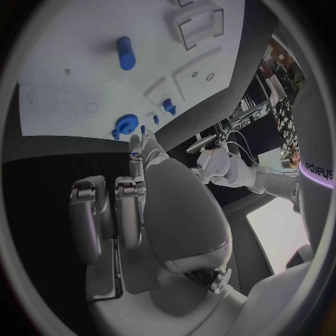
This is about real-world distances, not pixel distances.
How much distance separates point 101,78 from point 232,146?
5.800 feet

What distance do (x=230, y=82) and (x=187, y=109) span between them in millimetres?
174

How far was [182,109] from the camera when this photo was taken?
28.6 centimetres

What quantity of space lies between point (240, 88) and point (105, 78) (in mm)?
466

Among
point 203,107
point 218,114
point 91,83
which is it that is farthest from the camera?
point 218,114

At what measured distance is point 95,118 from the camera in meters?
0.15

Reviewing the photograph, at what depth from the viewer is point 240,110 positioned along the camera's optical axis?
1395 millimetres

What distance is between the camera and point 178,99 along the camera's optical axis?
227mm

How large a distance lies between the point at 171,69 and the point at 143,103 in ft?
0.29

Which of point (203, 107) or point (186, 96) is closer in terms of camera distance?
point (186, 96)

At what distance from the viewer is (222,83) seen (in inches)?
8.36

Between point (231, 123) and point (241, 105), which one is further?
point (241, 105)

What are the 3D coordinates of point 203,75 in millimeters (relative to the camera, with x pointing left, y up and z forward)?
(-87, 168, 166)

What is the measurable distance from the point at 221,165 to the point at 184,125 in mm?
252

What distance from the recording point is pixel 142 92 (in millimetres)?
163

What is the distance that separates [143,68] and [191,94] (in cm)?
15.3

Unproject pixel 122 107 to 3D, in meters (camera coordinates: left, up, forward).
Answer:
(0.090, 0.103, 0.173)

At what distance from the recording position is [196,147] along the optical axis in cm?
183.2

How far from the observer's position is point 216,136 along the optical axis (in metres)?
1.65

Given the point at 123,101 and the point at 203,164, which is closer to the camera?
the point at 123,101

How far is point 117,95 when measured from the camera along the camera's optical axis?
140mm

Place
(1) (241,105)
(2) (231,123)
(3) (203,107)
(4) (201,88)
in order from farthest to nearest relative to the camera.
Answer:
(1) (241,105)
(2) (231,123)
(3) (203,107)
(4) (201,88)

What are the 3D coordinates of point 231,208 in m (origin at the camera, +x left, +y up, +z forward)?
(-1.984, -0.977, 2.318)
